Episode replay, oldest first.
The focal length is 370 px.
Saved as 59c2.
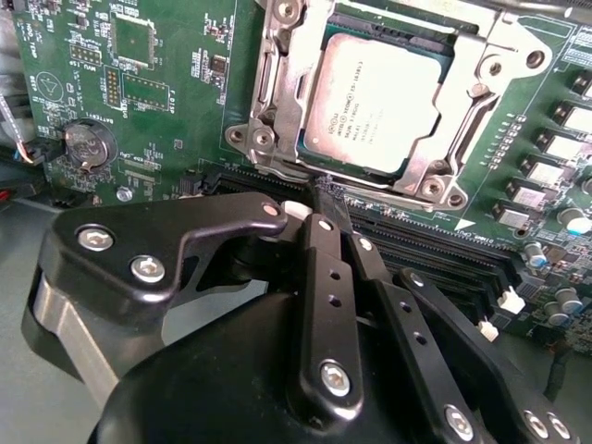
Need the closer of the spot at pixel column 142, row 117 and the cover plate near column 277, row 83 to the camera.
the cover plate near column 277, row 83
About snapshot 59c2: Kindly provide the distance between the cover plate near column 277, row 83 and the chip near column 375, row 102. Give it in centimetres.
3.5 cm
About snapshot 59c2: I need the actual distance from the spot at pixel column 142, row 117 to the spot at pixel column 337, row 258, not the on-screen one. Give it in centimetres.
10.8 cm
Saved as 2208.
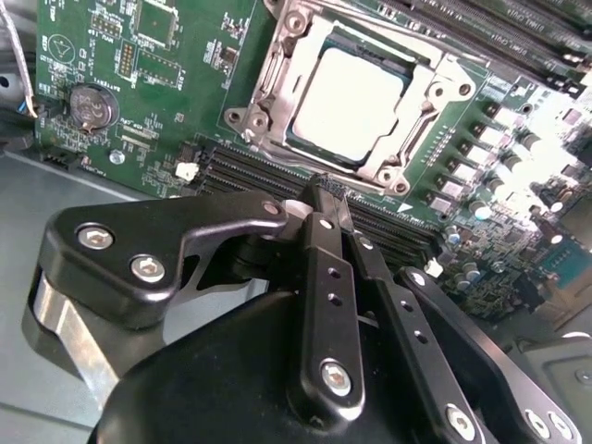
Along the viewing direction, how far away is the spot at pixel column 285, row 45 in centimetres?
15.9 cm
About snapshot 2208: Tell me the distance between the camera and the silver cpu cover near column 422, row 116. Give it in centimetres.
17.1 cm
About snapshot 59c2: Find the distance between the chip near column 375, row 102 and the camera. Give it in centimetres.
12.7 cm
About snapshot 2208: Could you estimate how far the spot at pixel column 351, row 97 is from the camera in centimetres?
16.5 cm
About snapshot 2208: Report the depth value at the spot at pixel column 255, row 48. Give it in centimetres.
16.4 cm
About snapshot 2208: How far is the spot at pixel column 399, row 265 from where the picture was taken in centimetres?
22.2 cm
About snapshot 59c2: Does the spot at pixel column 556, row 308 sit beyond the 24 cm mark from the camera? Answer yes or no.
no
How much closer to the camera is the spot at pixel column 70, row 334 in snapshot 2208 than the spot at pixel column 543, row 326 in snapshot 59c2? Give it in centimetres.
11.0 cm
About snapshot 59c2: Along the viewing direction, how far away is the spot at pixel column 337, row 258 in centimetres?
10.6 cm
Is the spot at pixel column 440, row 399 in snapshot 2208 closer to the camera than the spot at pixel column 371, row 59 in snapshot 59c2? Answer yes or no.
yes
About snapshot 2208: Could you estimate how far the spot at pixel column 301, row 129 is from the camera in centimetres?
17.4 cm
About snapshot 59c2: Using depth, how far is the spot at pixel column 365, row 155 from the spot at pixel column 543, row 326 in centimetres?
13.0 cm
